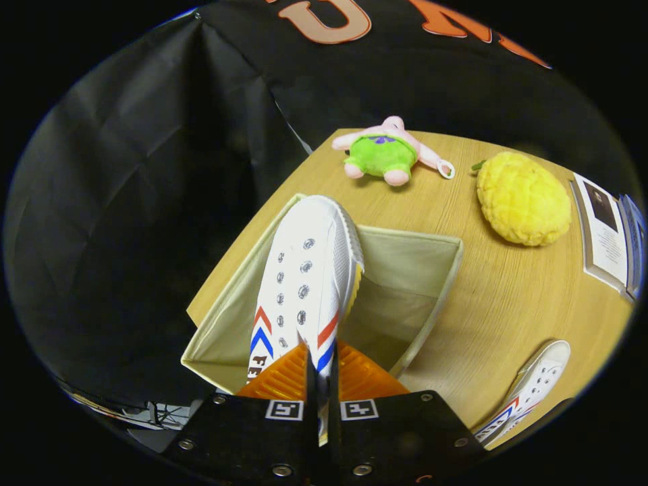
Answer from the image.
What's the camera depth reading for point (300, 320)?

5 inches.

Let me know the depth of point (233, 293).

10 inches.

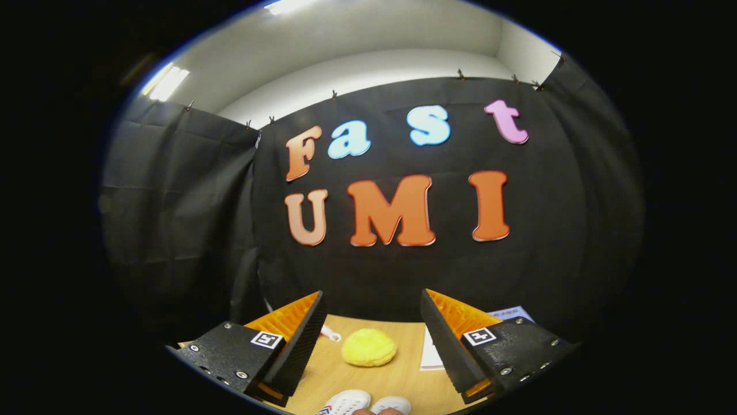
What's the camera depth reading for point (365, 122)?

34 inches.

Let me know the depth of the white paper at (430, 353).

16 inches.

